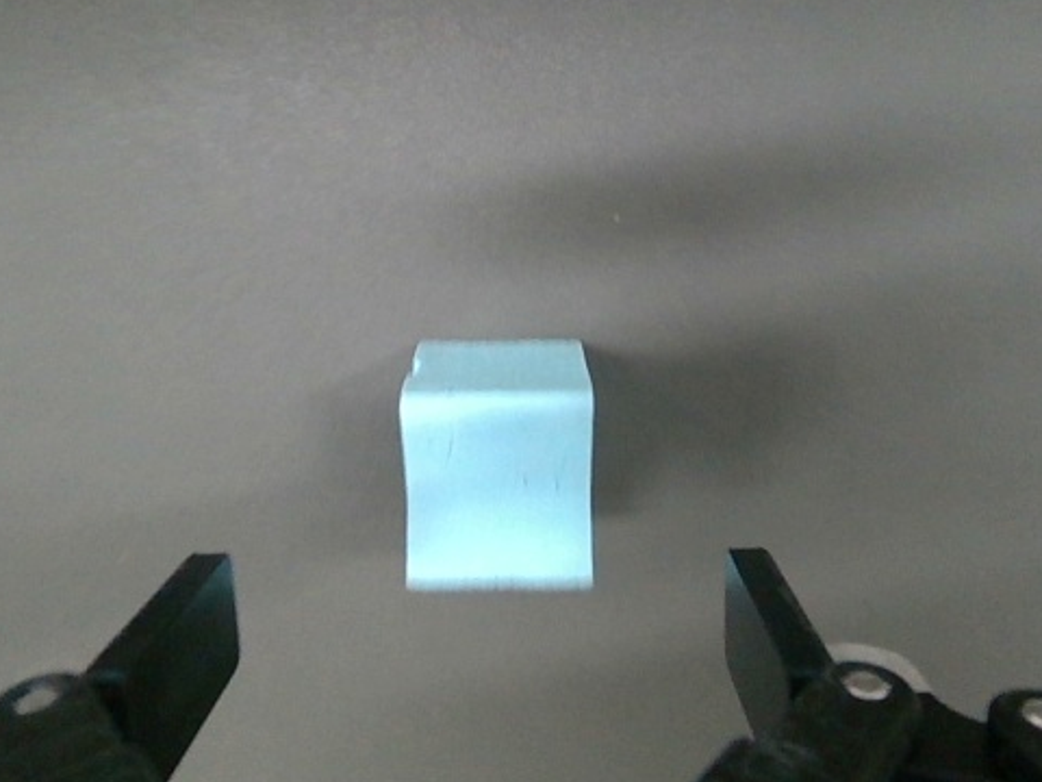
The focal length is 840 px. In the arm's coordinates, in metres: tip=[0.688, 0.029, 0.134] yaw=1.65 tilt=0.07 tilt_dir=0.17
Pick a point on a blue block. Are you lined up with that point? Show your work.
Blue block: at (493, 413)
Going straight down, the gripper lands at: (499, 457)
Offset right in the image ≈ -0.001 m
Offset up in the image ≈ 0.013 m
Image right, in the arm's axes = (cos(yaw), sin(yaw)) = (cos(1.65), sin(1.65)) = (-0.079, 0.997)
Image up, in the arm's axes = (-sin(yaw), cos(yaw)) = (-0.997, -0.079)
Move = offset right · image right + offset up · image up = -0.001 · (-0.079, 0.997) + 0.013 · (-0.997, -0.079) = (-0.013, -0.002) m
Goal = tip + move = (0.688, 0.029) + (-0.013, -0.002) = (0.675, 0.027) m
Length of the move = √((-0.013)² + (-0.002)²) = 0.013 m
Lined up (within 0.02 m)? 0.013 < 0.02, so yes
